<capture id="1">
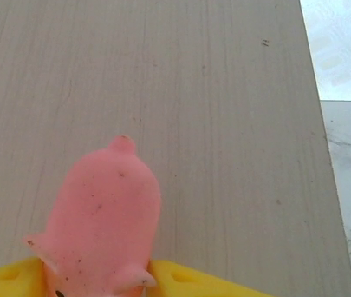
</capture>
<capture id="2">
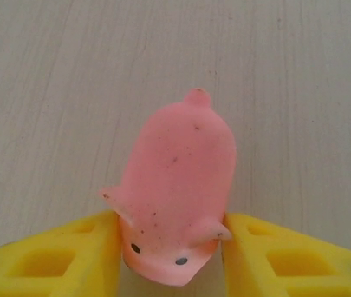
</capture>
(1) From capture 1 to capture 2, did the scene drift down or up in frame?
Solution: Up
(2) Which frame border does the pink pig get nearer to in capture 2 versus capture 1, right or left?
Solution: Right
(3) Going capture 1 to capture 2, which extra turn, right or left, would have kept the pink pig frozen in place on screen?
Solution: Right
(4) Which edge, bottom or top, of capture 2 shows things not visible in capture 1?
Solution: Bottom
